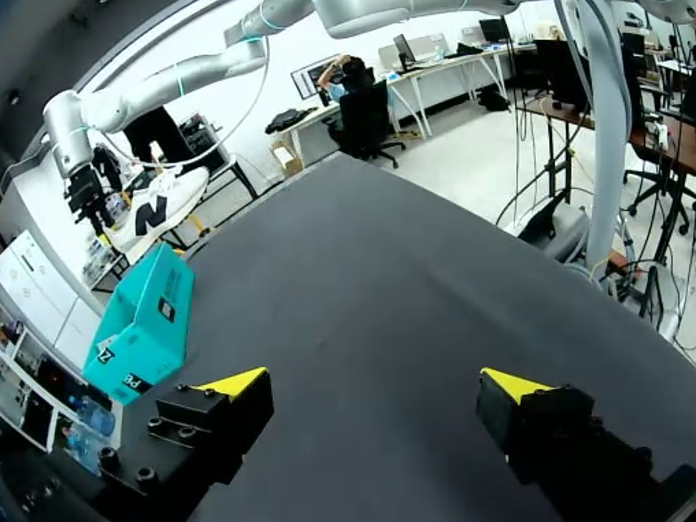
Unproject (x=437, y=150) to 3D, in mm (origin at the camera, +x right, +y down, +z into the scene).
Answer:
(863, -1098, 2602)

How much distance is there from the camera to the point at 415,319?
399mm

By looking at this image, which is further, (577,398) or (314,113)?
(314,113)

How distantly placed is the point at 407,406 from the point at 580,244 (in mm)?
918

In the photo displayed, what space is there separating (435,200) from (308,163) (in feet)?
9.411

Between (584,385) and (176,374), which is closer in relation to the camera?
(584,385)

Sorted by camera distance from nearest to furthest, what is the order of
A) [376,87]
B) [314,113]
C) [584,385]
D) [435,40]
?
[584,385]
[376,87]
[314,113]
[435,40]

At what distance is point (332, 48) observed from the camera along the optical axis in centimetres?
266.1

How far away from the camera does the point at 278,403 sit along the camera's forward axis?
1.270 ft

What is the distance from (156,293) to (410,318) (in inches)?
23.53

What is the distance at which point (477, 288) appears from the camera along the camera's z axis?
387 mm

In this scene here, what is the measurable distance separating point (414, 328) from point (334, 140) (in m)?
2.908

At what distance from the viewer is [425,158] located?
8.359ft

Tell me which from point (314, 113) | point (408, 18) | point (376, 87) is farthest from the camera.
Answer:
point (314, 113)

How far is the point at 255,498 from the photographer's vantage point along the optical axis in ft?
0.916

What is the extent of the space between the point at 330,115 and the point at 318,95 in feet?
1.098

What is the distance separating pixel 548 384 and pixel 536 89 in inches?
177.80

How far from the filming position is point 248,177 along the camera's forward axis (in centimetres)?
310.6

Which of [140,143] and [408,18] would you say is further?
[140,143]

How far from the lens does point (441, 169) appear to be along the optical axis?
2279mm

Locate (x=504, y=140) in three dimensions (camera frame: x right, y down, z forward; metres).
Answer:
(1.439, -1.144, 2.250)

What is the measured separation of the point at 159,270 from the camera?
2.194ft

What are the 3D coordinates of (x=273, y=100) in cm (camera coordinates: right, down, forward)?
(-85.7, -175.3, 276.9)
